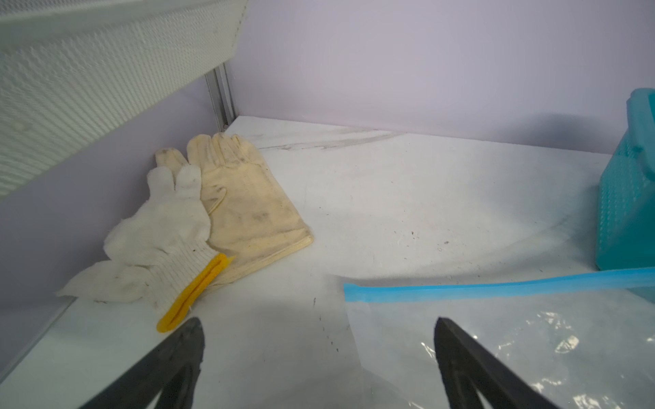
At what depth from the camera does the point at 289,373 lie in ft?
0.541

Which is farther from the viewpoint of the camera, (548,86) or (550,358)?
(548,86)

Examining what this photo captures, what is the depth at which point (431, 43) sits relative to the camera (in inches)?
13.85

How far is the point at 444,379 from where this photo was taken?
0.091 meters

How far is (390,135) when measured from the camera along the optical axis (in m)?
0.402

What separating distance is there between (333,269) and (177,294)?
132 mm

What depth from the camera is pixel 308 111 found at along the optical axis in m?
0.452

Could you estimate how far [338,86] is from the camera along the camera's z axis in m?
0.414

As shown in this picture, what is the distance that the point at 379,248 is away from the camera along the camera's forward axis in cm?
23.9

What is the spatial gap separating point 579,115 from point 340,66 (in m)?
0.395

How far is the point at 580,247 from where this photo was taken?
0.244 m

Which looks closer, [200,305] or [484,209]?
[200,305]

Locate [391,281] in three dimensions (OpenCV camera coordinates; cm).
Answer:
(6.5, 7.0, 21.5)

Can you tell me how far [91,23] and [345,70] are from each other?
0.363 meters

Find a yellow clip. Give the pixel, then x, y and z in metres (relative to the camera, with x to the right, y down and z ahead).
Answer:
[193, 294], at (-0.102, 0.069, 0.183)

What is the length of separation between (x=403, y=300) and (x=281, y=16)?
412 mm

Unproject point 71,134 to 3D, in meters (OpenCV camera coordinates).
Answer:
(-0.115, -0.028, 0.105)

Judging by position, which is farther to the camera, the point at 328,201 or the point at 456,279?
the point at 328,201
